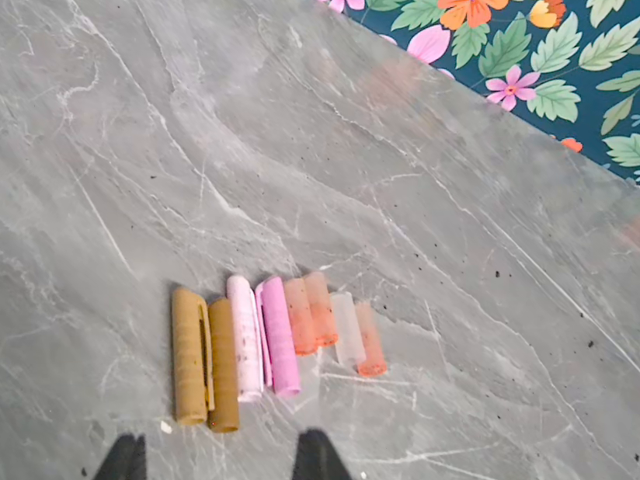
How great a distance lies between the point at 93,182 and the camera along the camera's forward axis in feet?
0.853

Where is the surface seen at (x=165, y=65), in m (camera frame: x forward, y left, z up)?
(0.333, 0.107, 0.111)

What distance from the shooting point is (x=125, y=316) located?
24.1cm

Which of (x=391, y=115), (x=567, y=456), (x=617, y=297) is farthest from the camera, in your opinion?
(x=617, y=297)

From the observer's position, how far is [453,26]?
22.97 inches

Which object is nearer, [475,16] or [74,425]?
[74,425]

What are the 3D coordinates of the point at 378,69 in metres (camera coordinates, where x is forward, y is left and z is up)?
(0.505, -0.053, 0.155)

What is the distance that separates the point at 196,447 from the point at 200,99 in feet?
0.664

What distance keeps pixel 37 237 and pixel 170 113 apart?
0.395ft

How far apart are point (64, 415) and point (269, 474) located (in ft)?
0.319

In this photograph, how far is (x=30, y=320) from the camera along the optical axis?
213 mm

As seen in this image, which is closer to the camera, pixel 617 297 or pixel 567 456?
pixel 567 456

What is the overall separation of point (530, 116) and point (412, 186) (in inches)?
13.04

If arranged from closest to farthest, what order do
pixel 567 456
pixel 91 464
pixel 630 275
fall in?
pixel 91 464
pixel 567 456
pixel 630 275

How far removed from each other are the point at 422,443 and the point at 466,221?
19.8 cm

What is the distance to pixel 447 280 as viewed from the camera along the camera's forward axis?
1.341 ft

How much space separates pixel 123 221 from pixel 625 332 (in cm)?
46.0

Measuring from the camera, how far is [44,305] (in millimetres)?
220

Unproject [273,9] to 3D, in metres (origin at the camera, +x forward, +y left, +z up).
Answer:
(0.446, 0.043, 0.193)

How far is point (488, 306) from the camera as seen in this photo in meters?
0.424

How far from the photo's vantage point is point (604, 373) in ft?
1.557

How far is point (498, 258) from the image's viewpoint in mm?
464

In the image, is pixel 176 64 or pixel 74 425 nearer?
pixel 74 425
